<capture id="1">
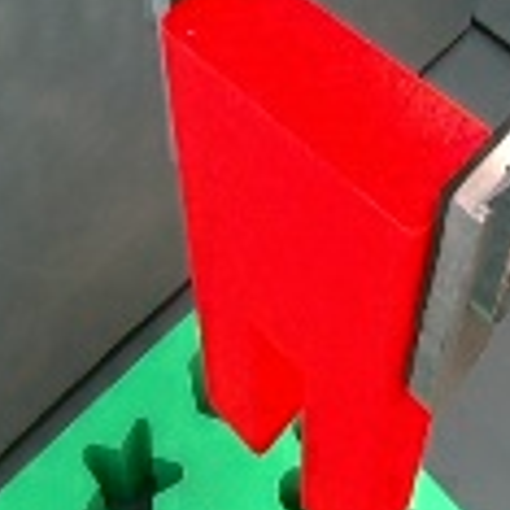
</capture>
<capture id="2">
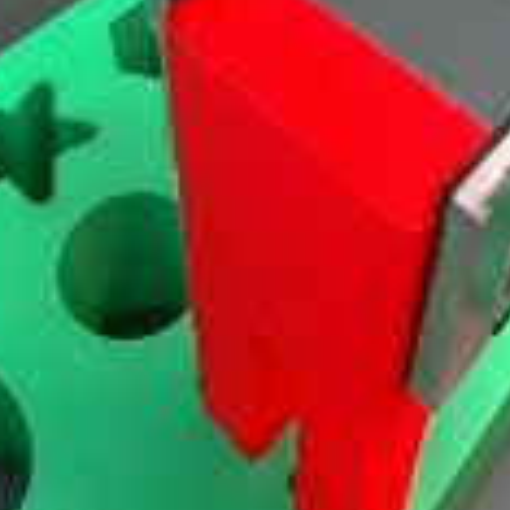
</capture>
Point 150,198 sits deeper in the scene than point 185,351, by 4.0 centimeters.
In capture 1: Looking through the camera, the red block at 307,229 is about 13.3 centimeters away.
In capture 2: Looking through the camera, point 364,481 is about 15.4 centimeters away.
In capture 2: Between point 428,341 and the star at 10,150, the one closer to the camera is point 428,341.
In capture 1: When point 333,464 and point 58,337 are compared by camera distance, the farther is point 58,337.
